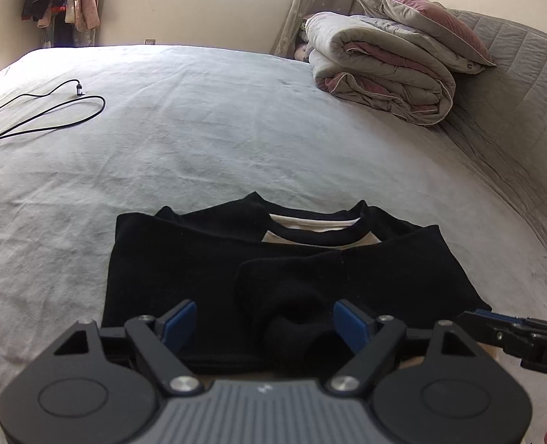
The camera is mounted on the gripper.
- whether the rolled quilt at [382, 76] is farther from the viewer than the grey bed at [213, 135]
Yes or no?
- Yes
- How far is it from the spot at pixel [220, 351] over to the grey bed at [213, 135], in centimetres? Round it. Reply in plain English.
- Measured in 3D, the distance from the spot at pixel [220, 351] to the grey bed at [213, 135] is 33 centimeters.
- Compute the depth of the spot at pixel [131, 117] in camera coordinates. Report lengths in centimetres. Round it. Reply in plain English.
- In camera coordinates, the spot at pixel [131, 117] has a depth of 41 centimeters.
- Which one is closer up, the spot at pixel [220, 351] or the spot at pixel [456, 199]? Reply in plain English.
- Measured from the camera, the closer of the spot at pixel [220, 351] and the spot at pixel [456, 199] is the spot at pixel [220, 351].
